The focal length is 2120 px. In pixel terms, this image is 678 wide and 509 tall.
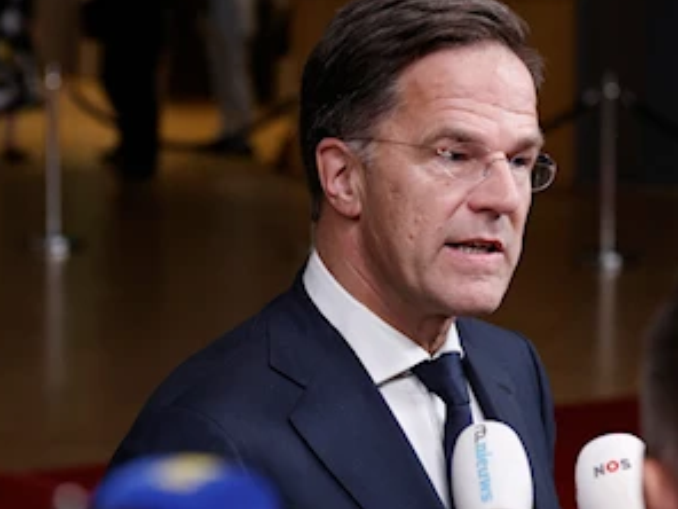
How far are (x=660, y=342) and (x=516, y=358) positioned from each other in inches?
48.8

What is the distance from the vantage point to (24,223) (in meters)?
12.2

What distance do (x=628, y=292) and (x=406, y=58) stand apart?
24.0 ft

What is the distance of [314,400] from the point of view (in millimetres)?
2468

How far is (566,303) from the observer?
9426 mm

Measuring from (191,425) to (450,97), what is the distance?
0.52 meters

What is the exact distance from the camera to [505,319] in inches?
349

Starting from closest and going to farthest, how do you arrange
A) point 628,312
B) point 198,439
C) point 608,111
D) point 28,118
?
point 198,439 < point 628,312 < point 608,111 < point 28,118

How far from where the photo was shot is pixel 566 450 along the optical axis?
6478 mm

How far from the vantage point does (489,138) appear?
2582mm

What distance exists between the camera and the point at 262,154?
648 inches

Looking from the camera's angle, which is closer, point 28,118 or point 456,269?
point 456,269

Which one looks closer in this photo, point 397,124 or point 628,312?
point 397,124

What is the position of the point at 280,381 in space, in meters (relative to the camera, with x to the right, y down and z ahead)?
(-0.07, 0.15, 2.48)

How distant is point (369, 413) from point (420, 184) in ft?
1.00

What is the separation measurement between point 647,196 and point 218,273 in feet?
14.0

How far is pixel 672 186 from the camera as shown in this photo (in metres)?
14.0

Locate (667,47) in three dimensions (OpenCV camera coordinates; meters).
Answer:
(2.17, -1.37, 13.98)

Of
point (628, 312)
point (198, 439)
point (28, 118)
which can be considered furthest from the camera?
point (28, 118)

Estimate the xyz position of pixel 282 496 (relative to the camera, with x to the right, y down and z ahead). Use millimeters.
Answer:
(-63, 272, 2384)

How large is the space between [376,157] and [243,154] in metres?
13.5

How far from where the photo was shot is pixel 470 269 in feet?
8.53
